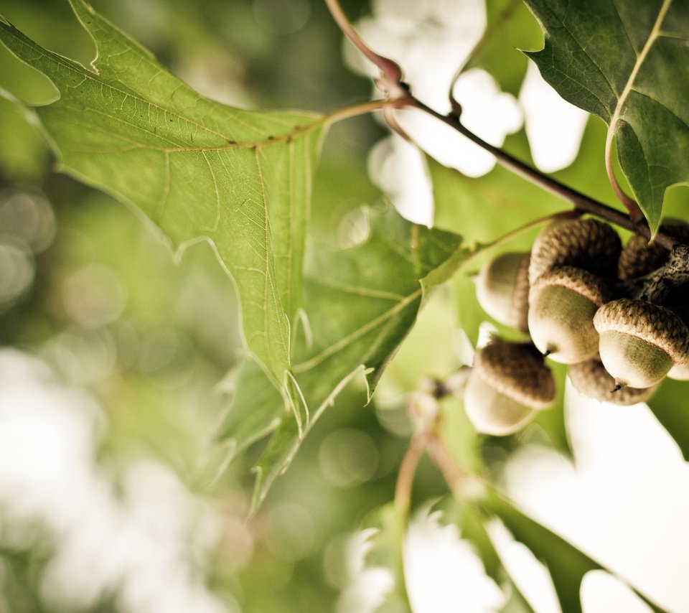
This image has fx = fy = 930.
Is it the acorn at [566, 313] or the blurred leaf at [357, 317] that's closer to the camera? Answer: the acorn
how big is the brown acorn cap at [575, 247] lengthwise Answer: Looks like 1.8 cm.
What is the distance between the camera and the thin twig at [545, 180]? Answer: Around 18.3 cm.
